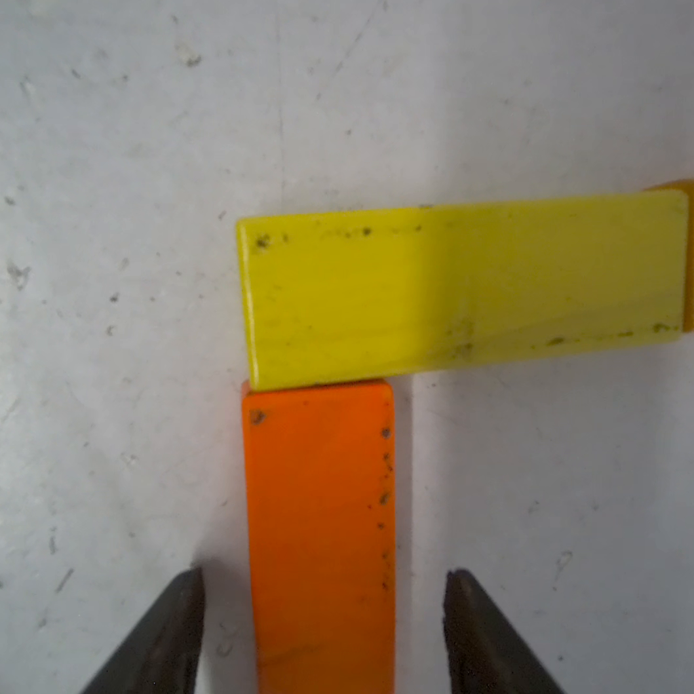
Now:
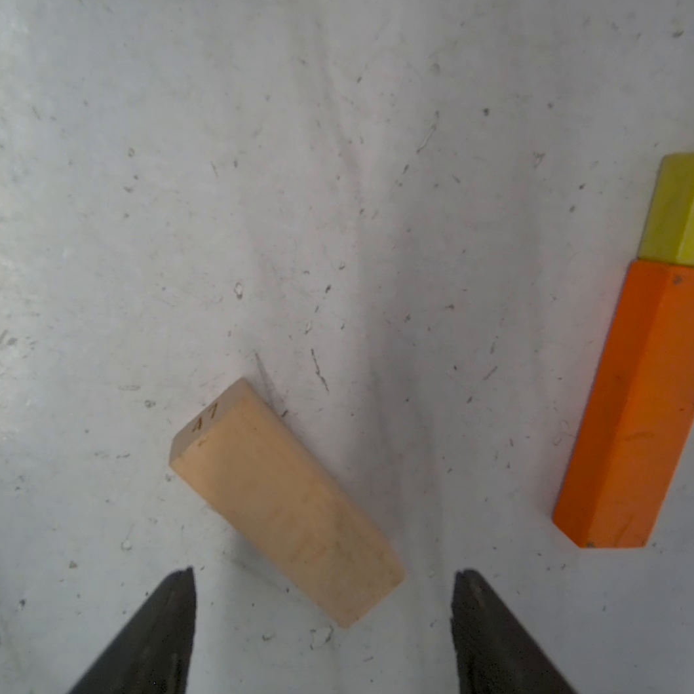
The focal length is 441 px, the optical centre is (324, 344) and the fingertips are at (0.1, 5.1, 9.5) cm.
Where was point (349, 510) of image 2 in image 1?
out of view
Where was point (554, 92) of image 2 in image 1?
[9, 182]
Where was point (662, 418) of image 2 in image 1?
[329, 619]
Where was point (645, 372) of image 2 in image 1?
[268, 562]
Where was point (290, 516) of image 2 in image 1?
out of view
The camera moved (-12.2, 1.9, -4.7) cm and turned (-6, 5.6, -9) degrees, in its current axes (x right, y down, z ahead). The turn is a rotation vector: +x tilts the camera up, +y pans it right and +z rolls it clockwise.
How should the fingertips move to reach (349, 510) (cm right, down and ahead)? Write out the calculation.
Same point in image 1: out of view, so can't triangulate
Depth by eye ≈ 12.4 cm
Right of the camera ≈ 0.7 cm
Down from the camera ≈ 4.4 cm
Offset = (right, down, depth) - fingertips = (0.7, 4.4, 12.4) - (0.1, 5.1, 9.5) = (0.6, -0.7, 2.9) cm
Would closing now pinch that exact spot? no
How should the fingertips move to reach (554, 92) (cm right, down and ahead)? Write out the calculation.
Same point in image 1: (9, 182)
Lens distortion: small
Corrected for the turn = (9, 182) rotated by (6, -5.6, 9) degrees = (-43, 53)
Shift in x = -43 - 554 = -597 px
Pixels from centre = -43 - 324 = -367 px
Depth = (focal length * move right - pixels from centre * move ahead) / shift = (441 * (-12.2) - (-367) * (-4.7)) / (-597) = (-5380.2 - 1724.9) / (-597) = -7105.1 / (-597) = 11.9 cm
Right of the camera ≈ 6.2 cm
Down from the camera ≈ -6.4 cm
Offset = (right, down, depth) - fingertips = (6.2, -6.4, 11.9) - (0.1, 5.1, 9.5) = (6.1, -11.5, 2.4) cm
Would closing now pinch that exact spot? no
